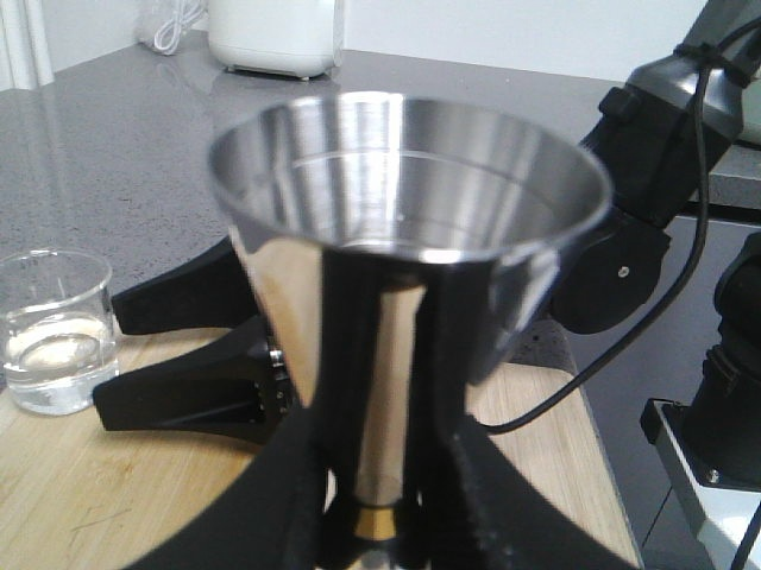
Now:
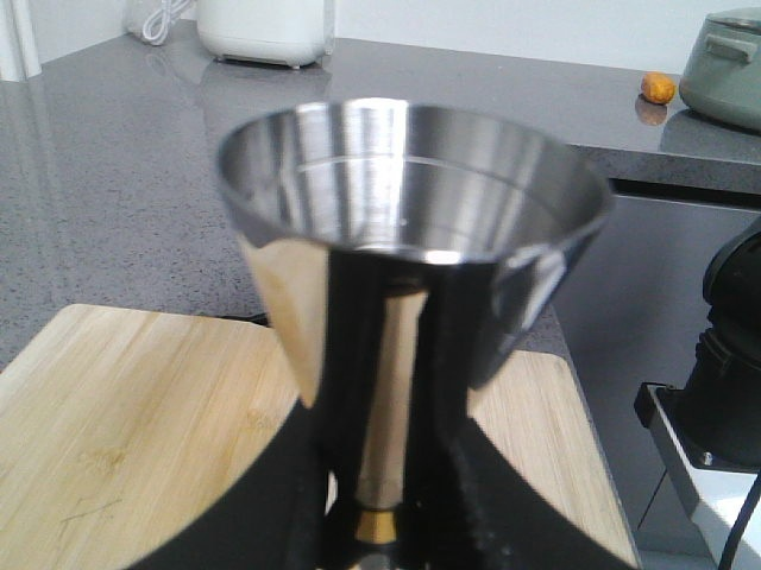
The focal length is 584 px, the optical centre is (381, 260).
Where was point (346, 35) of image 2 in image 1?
[355, 47]
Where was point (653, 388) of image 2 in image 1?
[659, 405]
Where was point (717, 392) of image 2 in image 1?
[725, 409]
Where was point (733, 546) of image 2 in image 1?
[739, 565]
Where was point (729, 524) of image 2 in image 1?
[736, 543]
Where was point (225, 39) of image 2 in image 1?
[235, 50]
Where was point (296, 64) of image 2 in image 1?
[305, 75]
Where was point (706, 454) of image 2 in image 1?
[713, 472]
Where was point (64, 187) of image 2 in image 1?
[76, 195]
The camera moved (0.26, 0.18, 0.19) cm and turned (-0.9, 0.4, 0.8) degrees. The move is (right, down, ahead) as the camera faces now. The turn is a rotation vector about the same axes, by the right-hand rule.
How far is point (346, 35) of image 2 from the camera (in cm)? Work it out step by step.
Match in image 1: (355, 47)
Lens distortion: small
Corrected for the turn = (355, 47) rotated by (0.9, -0.4, -0.8) degrees = (348, 37)
Disparity in x = 348 - 346 = 2 px, too small to triangulate
Depth by eye ≈ 125.0 cm
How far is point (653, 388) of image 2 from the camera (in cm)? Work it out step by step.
Match in image 1: (659, 405)
Lens distortion: small
Corrected for the turn = (659, 405) rotated by (0.9, -0.4, -0.8) degrees = (655, 391)
Disparity in y = 391 - 388 = 3 px, too small to triangulate
Depth by eye ≈ 48.9 cm
